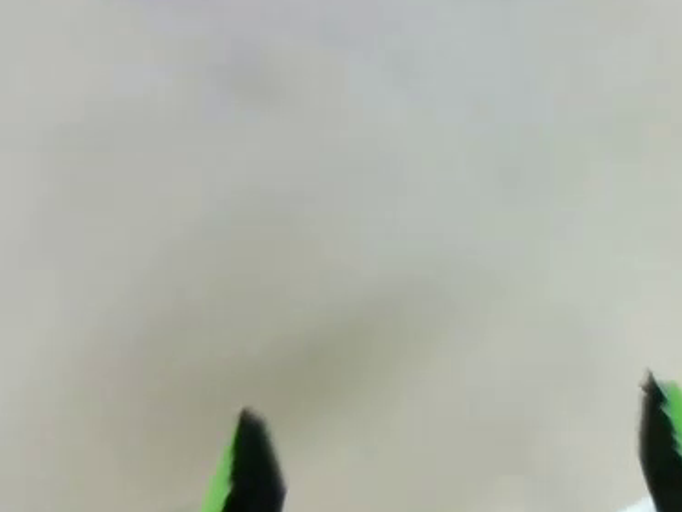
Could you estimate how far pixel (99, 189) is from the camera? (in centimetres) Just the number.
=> 25.2
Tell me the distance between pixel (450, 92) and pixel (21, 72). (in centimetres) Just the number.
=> 17.4
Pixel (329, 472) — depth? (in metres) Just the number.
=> 0.297
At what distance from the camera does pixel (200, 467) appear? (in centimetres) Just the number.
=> 28.6
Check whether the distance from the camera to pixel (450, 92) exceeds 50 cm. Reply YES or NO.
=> NO.
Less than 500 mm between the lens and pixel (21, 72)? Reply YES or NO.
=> YES.
